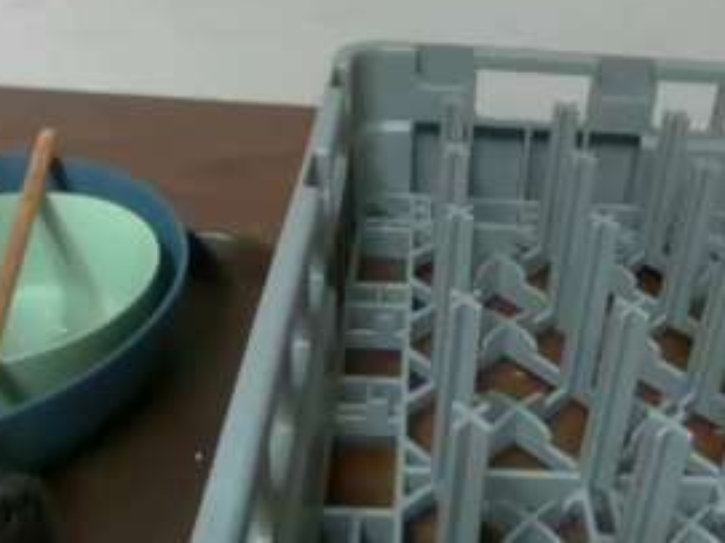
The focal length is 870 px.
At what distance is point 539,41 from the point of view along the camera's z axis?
1.894 ft

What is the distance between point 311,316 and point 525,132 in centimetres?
21.7

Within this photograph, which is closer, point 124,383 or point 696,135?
point 124,383

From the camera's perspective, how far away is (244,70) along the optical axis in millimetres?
610

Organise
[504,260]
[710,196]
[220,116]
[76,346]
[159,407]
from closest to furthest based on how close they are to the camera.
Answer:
1. [76,346]
2. [159,407]
3. [710,196]
4. [504,260]
5. [220,116]

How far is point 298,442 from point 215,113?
1.271 feet

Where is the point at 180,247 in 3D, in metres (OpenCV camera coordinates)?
(-0.072, -0.010, 0.361)

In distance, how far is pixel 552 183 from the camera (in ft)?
1.368

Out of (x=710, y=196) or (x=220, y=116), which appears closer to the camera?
(x=710, y=196)

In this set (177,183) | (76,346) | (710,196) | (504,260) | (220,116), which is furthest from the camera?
(220,116)

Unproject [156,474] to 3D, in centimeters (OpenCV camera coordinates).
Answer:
(-7.4, 7.4, 33.1)

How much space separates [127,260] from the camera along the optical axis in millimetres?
381

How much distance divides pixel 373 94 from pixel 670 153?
0.508ft

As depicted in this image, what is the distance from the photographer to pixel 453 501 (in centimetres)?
24.0

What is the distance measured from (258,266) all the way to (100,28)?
259mm

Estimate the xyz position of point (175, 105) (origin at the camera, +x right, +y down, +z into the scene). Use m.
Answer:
(-0.127, -0.115, 0.611)

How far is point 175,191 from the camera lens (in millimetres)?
512

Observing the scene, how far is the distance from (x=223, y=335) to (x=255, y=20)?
27.4 cm

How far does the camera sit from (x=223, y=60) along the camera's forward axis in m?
0.607

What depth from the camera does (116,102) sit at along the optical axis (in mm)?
613

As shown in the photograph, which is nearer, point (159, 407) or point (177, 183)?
point (159, 407)

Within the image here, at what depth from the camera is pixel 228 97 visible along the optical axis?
62.1 cm

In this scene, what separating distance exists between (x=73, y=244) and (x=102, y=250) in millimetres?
16
